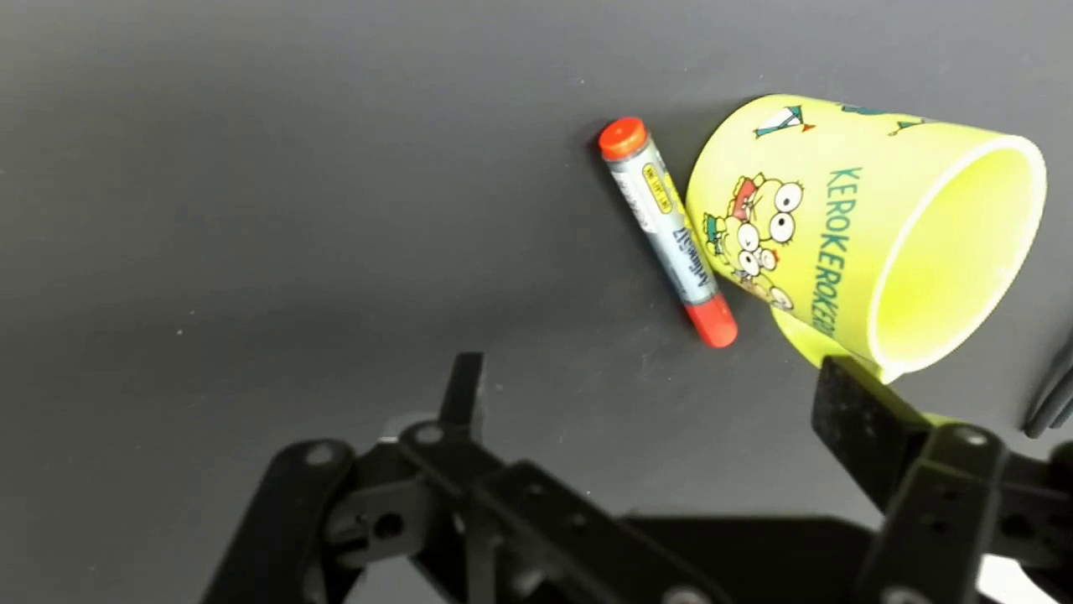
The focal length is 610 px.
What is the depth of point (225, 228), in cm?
18.9
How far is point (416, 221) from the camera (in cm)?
21.7
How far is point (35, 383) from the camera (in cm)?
18.3
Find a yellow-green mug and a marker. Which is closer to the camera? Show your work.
Yellow-green mug: at (866, 208), depth ≈ 19.7 cm
Marker: at (627, 148), depth ≈ 22.7 cm
Comparison: 19.7 < 22.7
Closer to the camera: yellow-green mug
